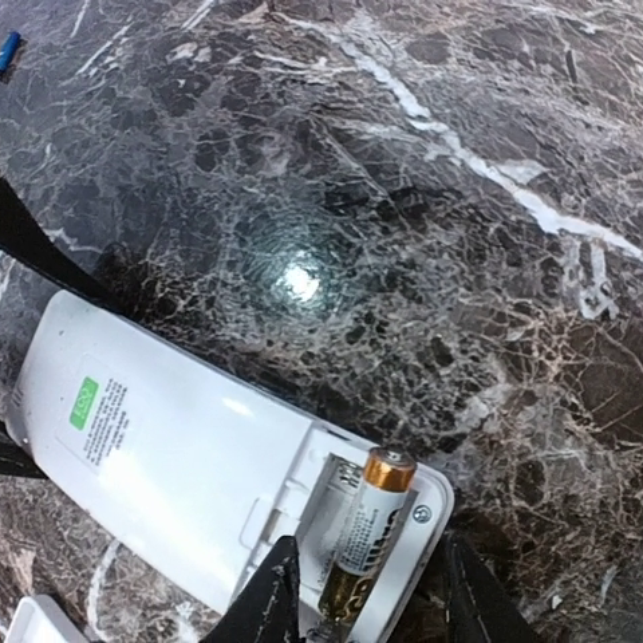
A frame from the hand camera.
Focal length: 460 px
With pixel x growing to the right, is the x of the blue battery near (8, 52) minus the x of the pale tan battery near (389, 469) negative or positive?
negative
If the pale tan battery near (389, 469) tows the blue battery near (8, 52) behind it, which way is the pair heading in the image, left or right?
right
If a robot cleared objects in order of distance from the camera, nearest first, would the pale tan battery near (389, 469) be cleared before the blue battery near (8, 52)?
yes
Dragging both straight at the camera, does the blue battery near (8, 52) reach it after the pale tan battery near (389, 469)?
yes
A scanner reads this picture one horizontal line at a time, beginning with the bottom line. Which of the blue battery near (8, 52) or the pale tan battery near (389, 469) does it reach first?
the pale tan battery
